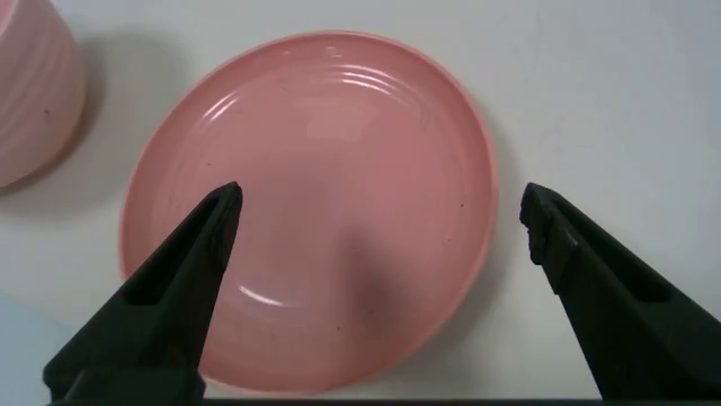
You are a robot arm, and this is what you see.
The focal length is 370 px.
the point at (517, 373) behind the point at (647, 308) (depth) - 3 inches
